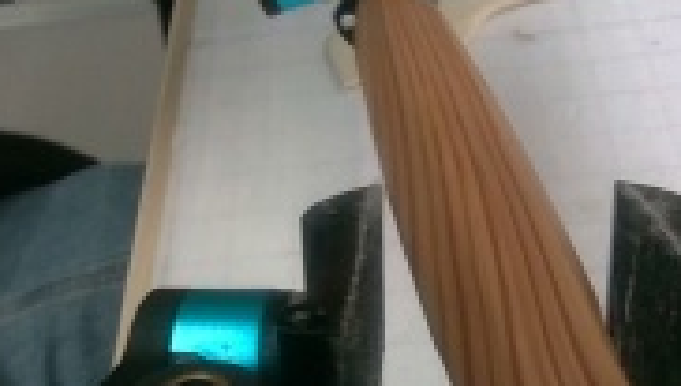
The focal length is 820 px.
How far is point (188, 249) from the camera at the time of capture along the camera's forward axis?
0.984ft

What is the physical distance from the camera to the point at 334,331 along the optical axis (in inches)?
2.91

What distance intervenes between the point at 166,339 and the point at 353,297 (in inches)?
0.72

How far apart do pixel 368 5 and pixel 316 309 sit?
9.7 cm

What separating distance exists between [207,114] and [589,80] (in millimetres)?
155

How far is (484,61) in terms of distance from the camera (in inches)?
13.09

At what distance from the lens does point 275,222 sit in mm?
300

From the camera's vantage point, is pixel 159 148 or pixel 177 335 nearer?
pixel 177 335

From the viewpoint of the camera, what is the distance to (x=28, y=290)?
1.249 feet

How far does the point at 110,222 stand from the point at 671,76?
0.26 m

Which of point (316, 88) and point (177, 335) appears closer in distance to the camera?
point (177, 335)

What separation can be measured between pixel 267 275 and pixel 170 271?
3.6 centimetres

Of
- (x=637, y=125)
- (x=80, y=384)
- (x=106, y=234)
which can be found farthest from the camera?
(x=106, y=234)

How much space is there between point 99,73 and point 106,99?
0.07m

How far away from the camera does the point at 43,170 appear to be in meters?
0.45

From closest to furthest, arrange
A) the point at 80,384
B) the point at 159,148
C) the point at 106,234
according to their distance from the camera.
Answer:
1. the point at 159,148
2. the point at 80,384
3. the point at 106,234

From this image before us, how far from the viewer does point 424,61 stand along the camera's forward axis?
0.14 meters

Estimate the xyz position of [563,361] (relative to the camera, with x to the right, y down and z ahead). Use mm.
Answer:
(20, 15, 71)

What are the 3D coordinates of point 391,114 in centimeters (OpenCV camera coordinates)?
(0.8, -1.3, 13.1)

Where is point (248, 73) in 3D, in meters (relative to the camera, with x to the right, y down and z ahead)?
(-0.038, -0.051, 0.353)

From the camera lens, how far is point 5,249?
399mm

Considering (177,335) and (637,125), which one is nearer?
(177,335)

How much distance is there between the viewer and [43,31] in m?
1.46
